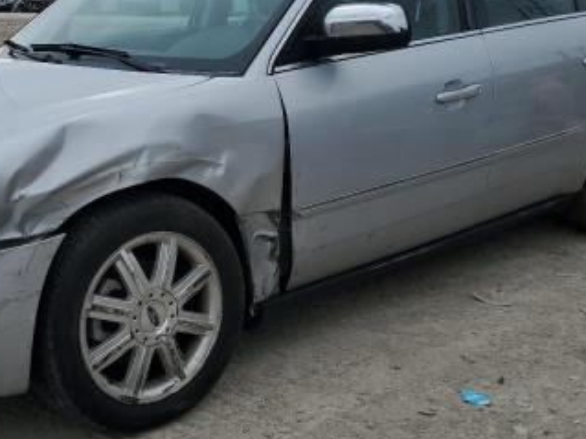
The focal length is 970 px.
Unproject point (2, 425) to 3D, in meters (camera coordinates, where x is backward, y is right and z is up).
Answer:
(-3.15, -0.95, -0.68)

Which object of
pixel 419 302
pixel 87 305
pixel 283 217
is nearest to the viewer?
pixel 87 305

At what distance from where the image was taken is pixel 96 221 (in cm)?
280

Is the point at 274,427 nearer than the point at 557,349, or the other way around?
the point at 274,427

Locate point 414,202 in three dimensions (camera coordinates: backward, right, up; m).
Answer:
(-3.82, 0.47, 0.07)

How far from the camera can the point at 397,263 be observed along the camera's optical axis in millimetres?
3913

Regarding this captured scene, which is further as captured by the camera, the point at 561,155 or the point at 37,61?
the point at 561,155

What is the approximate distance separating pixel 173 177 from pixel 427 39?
55.3 inches

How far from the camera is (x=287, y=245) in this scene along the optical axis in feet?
11.1

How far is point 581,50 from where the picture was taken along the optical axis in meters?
4.59

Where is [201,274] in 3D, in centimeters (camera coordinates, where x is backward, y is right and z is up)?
(-311, -30, -18)

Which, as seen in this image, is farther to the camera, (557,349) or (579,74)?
(579,74)

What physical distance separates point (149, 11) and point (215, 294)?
4.30ft

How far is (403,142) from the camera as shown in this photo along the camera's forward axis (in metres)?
3.68

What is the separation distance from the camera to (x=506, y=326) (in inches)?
157

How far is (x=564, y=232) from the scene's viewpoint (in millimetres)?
5213

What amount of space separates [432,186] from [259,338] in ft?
2.97

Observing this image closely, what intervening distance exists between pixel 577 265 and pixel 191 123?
2.41 metres

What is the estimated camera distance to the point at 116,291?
2.94 m

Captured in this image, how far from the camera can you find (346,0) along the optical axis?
11.9 feet

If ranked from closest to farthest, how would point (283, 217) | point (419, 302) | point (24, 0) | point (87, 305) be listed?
point (87, 305)
point (283, 217)
point (419, 302)
point (24, 0)

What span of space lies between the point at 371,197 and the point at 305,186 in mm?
344

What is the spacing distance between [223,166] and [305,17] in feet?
2.27
